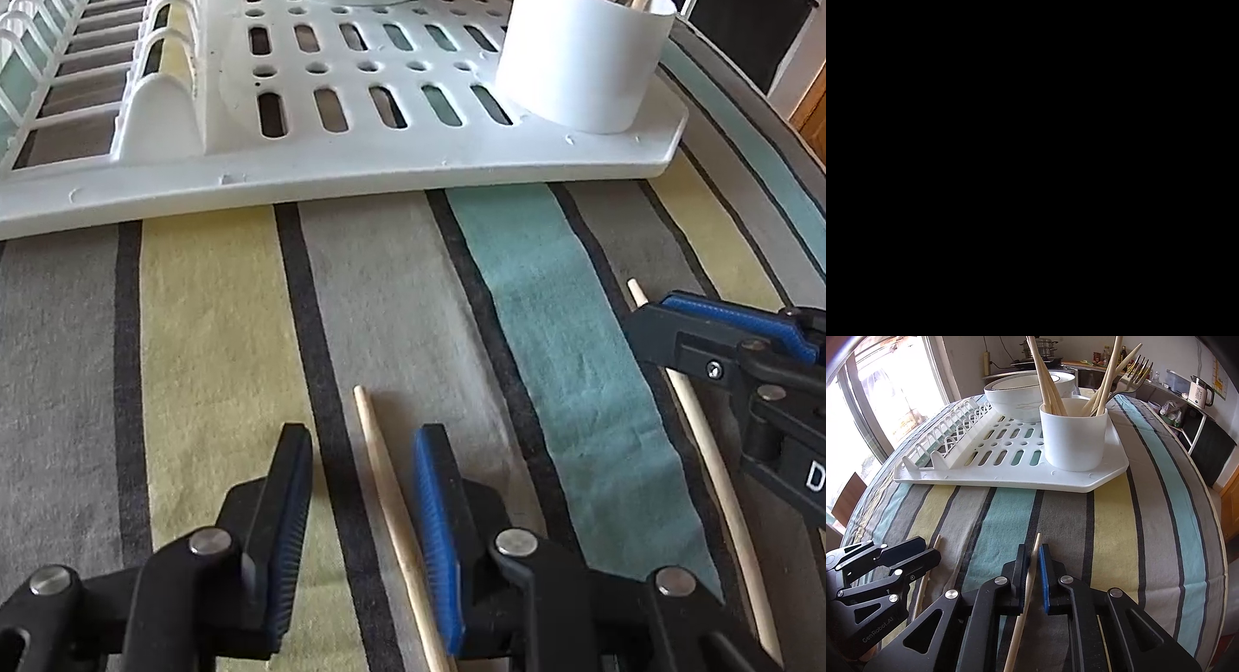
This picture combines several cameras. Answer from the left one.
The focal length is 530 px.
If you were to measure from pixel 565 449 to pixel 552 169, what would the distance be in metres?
0.099

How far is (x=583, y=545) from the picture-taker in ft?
0.418

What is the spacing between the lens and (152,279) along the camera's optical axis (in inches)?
5.61

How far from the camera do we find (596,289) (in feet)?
0.571

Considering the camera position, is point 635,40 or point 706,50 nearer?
point 635,40

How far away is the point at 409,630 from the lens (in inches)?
4.31

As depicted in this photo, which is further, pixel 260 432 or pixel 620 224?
pixel 620 224

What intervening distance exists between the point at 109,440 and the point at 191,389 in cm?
2.6

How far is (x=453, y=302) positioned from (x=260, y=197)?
6.6 cm

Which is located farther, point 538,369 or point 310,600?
point 538,369

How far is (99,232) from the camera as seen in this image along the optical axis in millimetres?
147

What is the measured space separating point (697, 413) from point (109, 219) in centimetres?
19.4

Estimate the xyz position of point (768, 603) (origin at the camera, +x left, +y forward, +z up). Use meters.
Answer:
(-0.114, 0.124, -0.085)

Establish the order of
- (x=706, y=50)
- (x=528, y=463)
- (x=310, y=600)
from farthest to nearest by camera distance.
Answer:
1. (x=706, y=50)
2. (x=528, y=463)
3. (x=310, y=600)

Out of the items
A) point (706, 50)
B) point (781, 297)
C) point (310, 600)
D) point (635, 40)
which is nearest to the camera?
point (310, 600)

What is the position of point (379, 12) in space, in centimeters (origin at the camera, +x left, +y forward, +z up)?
(1.5, 25.0, 17.5)

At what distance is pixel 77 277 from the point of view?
13.7 centimetres

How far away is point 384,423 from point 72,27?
255 mm

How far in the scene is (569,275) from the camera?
0.571ft

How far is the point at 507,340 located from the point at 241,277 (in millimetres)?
80

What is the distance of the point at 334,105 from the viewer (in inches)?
7.52

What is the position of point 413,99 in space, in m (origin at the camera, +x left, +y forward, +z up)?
(-0.002, 0.199, 0.094)

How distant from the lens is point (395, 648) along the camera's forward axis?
0.107 m
